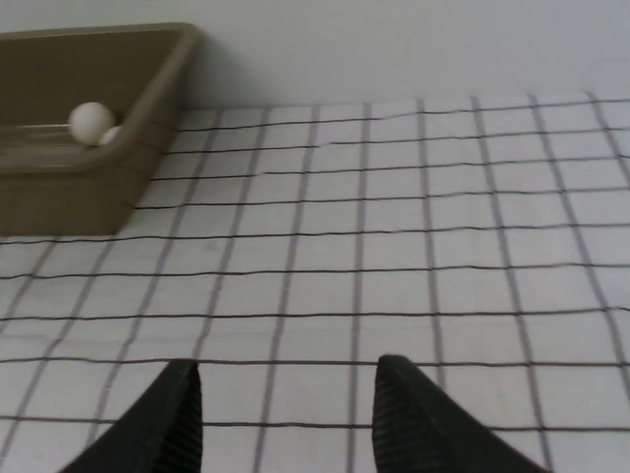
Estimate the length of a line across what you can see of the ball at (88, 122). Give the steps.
True size ≈ 4.3 cm
Edges: (75, 139), (103, 105)
Apparent size = √((103 − 75)² + (139 − 105)²) = 44 px
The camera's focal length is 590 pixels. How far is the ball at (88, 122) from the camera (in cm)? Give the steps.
Depth = focal length × true size ÷ apparent size = 590 × 4.3 ÷ 44 = 57.7 cm
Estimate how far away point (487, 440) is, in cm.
8.5
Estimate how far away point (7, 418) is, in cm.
35.2
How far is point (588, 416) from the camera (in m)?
0.302
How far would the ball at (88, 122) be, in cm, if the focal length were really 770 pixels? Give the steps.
Depth = focal length × true size ÷ apparent size = 770 × 4.3 ÷ 44 = 75.2 cm
